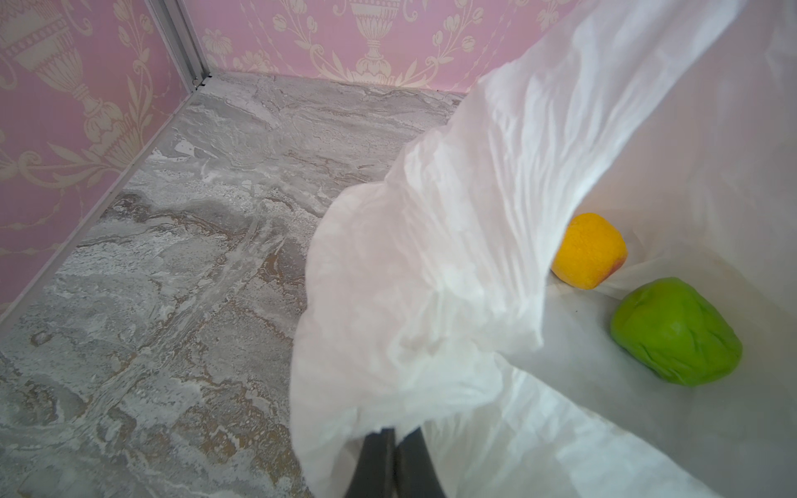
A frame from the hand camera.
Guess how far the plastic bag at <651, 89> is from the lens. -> Approximately 7.4 cm.
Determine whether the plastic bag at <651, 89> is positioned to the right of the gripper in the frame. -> Yes.
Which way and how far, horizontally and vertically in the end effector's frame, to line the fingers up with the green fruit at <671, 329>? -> Right: 20.1 cm / down: 5.3 cm.
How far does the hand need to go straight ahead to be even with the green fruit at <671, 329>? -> Approximately 9.0 cm.
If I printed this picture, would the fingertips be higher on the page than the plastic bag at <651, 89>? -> No.
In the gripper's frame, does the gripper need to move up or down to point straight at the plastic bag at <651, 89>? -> Up.
